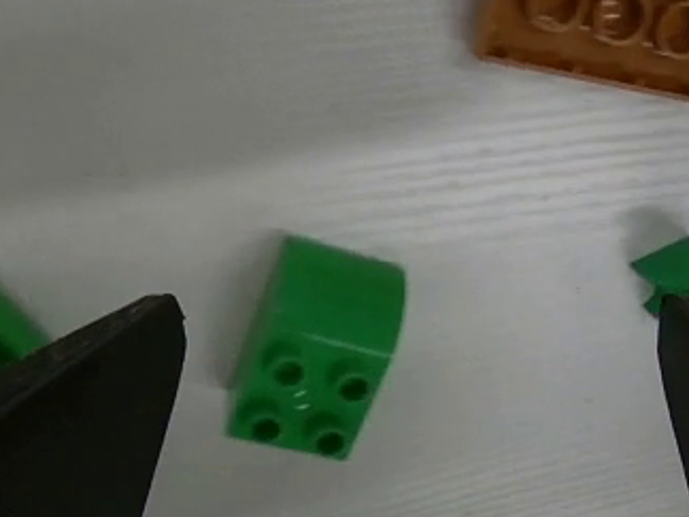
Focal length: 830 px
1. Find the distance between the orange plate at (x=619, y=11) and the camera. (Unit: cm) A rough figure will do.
18 centimetres
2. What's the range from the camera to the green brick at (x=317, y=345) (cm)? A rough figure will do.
20 centimetres
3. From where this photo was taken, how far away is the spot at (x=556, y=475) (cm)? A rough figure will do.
25 centimetres
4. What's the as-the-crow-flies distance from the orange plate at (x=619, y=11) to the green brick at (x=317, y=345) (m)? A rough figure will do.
0.10 metres
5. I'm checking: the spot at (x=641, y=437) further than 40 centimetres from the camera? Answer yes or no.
no
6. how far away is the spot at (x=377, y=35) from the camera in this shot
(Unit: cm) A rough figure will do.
19 centimetres
